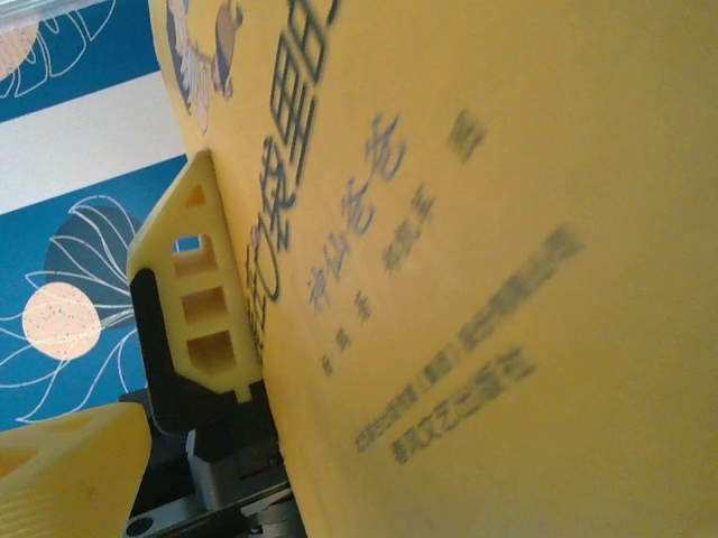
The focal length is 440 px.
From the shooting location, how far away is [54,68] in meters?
0.538

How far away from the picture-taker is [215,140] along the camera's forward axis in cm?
10.5

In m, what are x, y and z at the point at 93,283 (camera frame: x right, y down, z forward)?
(-0.332, 0.018, 0.551)

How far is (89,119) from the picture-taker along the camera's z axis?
54.6cm

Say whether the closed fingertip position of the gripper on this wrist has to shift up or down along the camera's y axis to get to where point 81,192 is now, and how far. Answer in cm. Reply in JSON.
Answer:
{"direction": "up", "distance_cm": 13.0}

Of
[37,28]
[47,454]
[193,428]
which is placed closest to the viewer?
[47,454]

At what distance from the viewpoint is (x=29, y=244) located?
54.4 cm

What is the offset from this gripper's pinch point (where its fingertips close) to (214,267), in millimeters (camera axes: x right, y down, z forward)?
(-35, -34, 11)

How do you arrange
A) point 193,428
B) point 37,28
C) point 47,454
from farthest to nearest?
point 37,28
point 193,428
point 47,454

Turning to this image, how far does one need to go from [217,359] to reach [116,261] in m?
0.524

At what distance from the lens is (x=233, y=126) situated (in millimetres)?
91

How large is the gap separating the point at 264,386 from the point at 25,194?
1.960 feet

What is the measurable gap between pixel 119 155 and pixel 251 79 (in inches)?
22.04

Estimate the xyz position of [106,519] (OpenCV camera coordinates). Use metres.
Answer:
(-0.046, 0.046, 0.081)

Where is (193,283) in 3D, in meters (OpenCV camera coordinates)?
(-0.038, 0.003, 0.101)

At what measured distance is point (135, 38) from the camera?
0.539 m

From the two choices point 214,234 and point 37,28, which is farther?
point 37,28

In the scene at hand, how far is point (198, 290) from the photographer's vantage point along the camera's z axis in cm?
10.2

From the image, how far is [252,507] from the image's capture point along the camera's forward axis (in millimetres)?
113

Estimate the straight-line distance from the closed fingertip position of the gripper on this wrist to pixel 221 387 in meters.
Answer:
0.034

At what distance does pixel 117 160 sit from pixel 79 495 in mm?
569

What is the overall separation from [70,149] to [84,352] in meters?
0.256

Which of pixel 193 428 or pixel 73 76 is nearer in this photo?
pixel 193 428

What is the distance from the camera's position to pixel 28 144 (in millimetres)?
541

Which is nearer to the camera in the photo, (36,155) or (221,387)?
(221,387)

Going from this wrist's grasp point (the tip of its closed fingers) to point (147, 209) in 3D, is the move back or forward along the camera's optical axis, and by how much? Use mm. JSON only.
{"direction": "forward", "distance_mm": 459}
